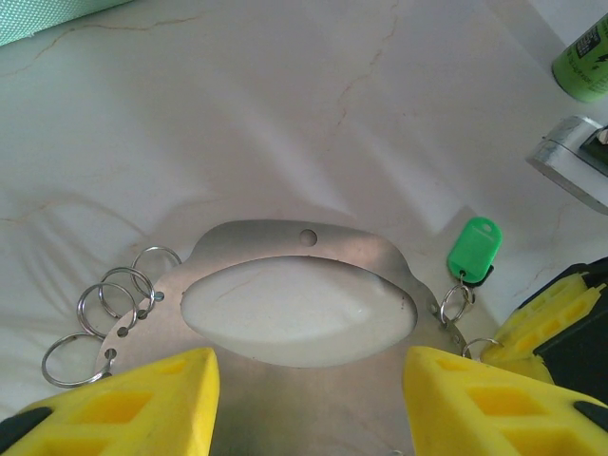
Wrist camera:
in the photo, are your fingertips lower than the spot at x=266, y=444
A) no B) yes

A

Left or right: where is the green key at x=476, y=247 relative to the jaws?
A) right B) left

A

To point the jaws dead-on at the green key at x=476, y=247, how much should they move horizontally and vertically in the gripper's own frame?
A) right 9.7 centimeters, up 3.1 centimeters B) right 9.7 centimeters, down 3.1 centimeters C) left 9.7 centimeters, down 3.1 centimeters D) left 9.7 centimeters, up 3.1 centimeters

B

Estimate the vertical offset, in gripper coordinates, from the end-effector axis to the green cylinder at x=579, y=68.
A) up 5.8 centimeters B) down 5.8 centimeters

A

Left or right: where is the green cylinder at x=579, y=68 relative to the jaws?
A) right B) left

A

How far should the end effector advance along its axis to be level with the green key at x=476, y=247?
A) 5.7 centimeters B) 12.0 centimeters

B

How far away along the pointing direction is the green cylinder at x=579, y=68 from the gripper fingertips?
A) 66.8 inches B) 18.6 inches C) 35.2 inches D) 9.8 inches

D

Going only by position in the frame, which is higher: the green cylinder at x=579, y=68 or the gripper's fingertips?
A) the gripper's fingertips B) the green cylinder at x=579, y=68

B

